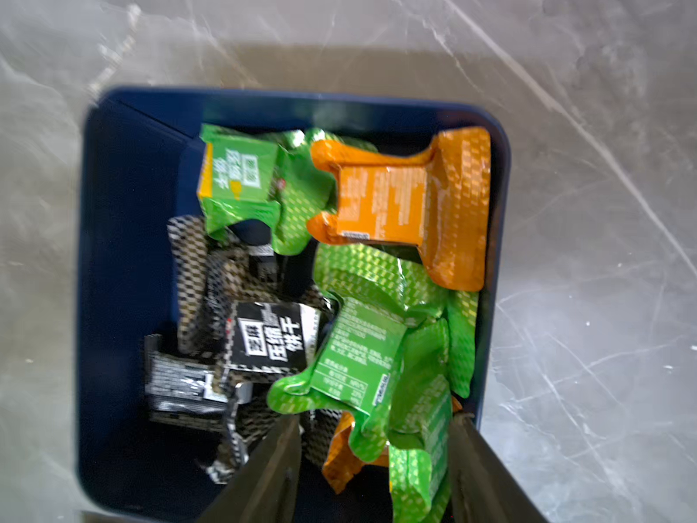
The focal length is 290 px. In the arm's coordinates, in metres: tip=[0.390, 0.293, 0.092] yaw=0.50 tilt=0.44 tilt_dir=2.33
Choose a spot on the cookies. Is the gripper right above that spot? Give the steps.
Cookies: at (363, 362)
Spot straight below the gripper: (378, 378)
Gap right in the image ≈ -0.007 m
Gap up in the image ≈ 0.006 m
Image right, in the arm's axes = (cos(yaw), sin(yaw)) = (cos(0.50), sin(0.50)) = (0.878, 0.479)
Image up, in the arm's axes = (-sin(yaw), cos(yaw)) = (-0.479, 0.878)
Move = gap right × image right + gap up × image up = -0.007 × (0.878, 0.479) + 0.006 × (-0.479, 0.878) = (-0.009, 0.002) m
New position = tip + move = (0.390, 0.293) + (-0.009, 0.002) = (0.381, 0.295) m
Length of the move = √((-0.009)² + 0.002²) = 0.009 m
Lined up (within 0.02 m)? 0.009 < 0.02, so yes
